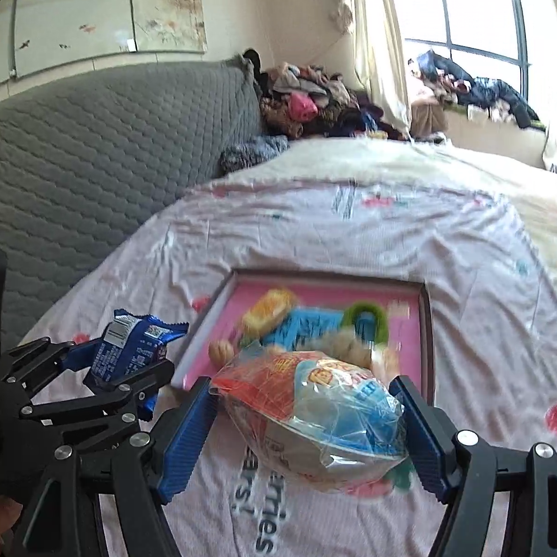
[INFO] the yellow snack bar at (268, 309) - width: 0.043 m
[INFO] the yellow snack bar at (268, 309) distance to camera: 0.384 m
[INFO] the walnut at (221, 350) camera depth: 0.343 m
